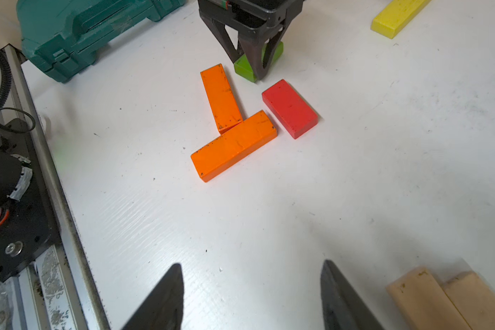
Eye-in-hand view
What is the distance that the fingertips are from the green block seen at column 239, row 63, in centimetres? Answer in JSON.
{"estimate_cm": 23.3}
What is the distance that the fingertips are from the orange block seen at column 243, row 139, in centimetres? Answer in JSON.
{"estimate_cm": 15.6}
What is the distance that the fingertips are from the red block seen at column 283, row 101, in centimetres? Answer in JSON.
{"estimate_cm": 18.7}
